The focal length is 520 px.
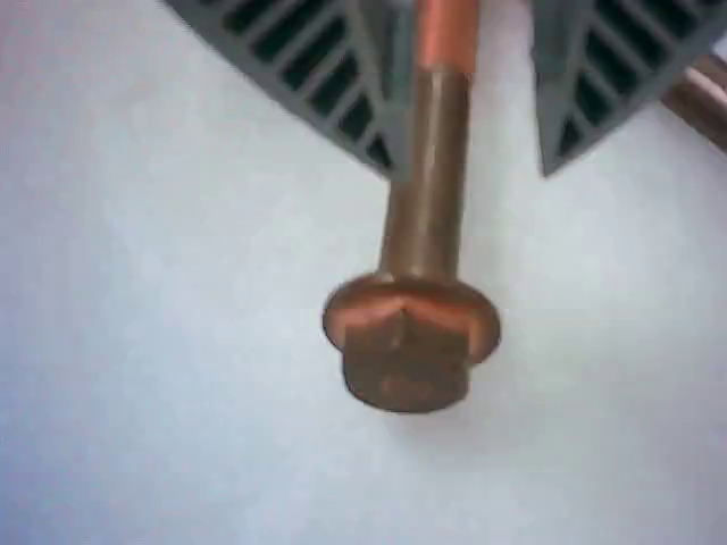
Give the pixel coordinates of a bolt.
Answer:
(420, 261)

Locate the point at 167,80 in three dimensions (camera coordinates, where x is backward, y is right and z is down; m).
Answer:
(-0.121, -0.043, -0.043)

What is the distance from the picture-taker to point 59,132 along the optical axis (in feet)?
0.419

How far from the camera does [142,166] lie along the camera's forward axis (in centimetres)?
13.3

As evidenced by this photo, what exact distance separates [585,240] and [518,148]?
0.036 m

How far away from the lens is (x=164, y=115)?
0.413 feet

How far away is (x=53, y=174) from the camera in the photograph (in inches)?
5.26

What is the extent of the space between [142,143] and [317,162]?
0.044 m

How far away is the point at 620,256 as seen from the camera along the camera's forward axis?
0.490 feet

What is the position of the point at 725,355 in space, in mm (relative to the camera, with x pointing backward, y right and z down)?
(-170, 123, 30)

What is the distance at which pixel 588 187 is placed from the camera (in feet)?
0.451

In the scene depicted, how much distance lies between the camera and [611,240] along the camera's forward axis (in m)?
0.146

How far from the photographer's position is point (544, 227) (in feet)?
0.473

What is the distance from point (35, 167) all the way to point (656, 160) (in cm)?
15.9

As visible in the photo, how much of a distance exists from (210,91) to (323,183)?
0.115ft
